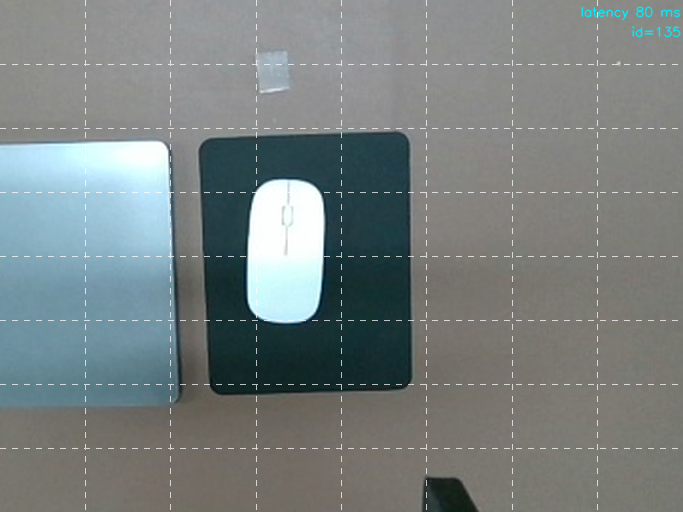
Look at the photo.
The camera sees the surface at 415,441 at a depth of 61.7 cm.
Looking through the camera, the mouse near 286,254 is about 57.9 cm away.
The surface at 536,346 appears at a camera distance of 61.4 cm.
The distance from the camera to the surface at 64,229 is 54.9 cm.
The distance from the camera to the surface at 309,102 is 56.1 cm.
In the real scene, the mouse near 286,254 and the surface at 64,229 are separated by 17.4 cm, point to point.
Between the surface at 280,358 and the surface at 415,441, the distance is 13.0 cm.
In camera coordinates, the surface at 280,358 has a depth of 59.3 cm.
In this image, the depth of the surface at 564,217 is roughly 59.8 cm.
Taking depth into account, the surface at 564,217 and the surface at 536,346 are 10.5 cm apart.
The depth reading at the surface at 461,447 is 62.2 cm.
